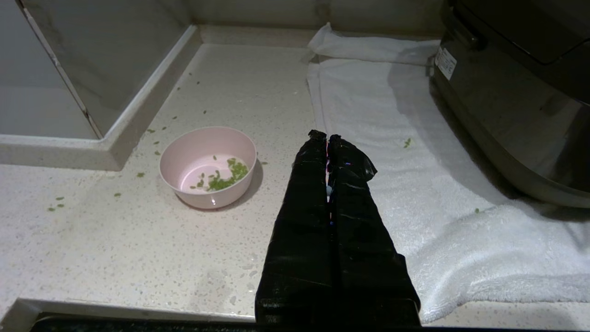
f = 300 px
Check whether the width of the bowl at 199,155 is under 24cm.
Yes

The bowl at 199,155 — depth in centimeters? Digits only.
42.1

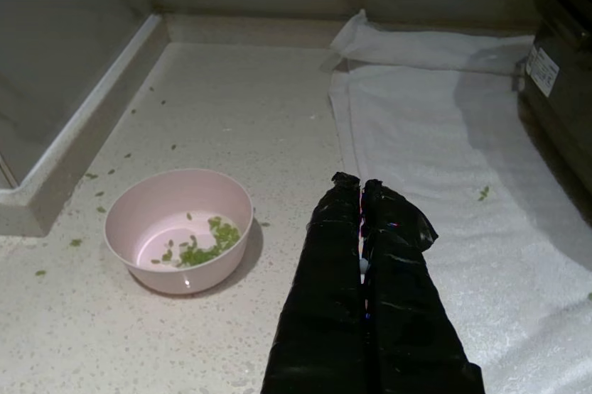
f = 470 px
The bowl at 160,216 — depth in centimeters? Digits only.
42.2

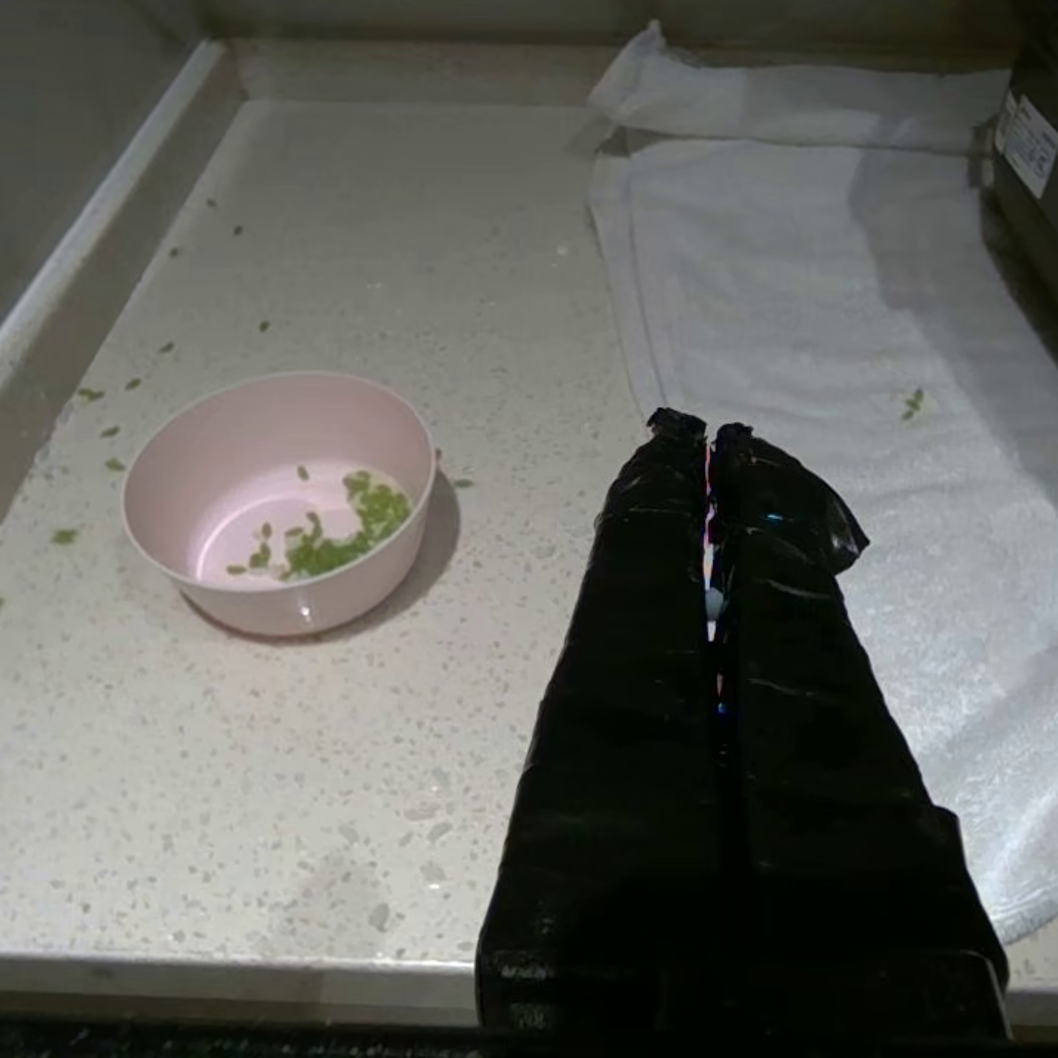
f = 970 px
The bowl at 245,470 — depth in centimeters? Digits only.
41.9

